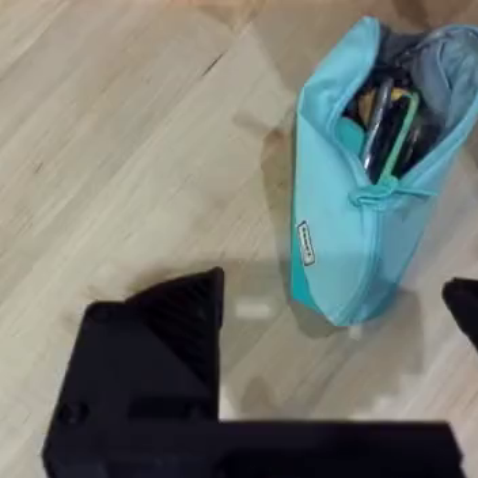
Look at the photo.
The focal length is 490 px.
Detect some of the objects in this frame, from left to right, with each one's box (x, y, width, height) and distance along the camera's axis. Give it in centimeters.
1. black pen: [360, 77, 34, 94]; 39.0 cm
2. green pen: [376, 91, 44, 92]; 38.7 cm

